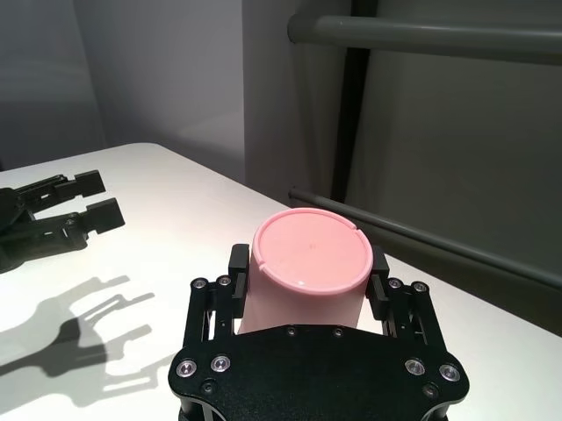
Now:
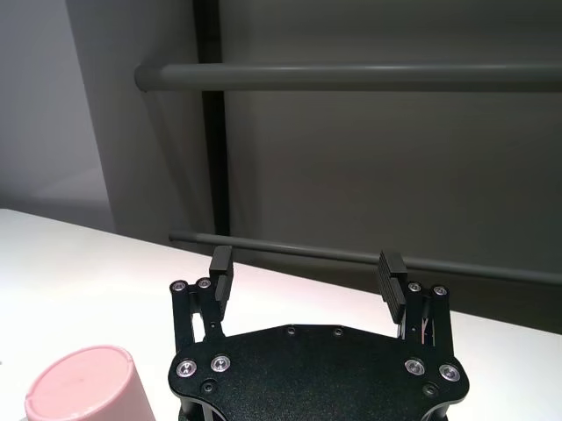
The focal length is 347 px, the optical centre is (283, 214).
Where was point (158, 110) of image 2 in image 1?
[302, 63]
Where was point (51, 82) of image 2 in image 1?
[213, 27]
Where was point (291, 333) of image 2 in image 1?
on the gripper
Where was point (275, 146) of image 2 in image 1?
[416, 116]
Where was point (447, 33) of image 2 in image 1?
out of view
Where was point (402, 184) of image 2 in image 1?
out of view
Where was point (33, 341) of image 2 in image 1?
[177, 277]
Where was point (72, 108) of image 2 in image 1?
[227, 55]
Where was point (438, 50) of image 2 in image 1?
out of view
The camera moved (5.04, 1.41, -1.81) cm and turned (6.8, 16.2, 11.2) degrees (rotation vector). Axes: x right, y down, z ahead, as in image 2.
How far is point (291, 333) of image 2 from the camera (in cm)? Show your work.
Same point in image 1: it moves with the camera, so can't triangulate
Depth by eye ≈ 11.6 cm
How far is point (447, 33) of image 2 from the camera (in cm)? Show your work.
Same point in image 1: out of view, so can't triangulate
Depth by eye ≈ 66.6 cm
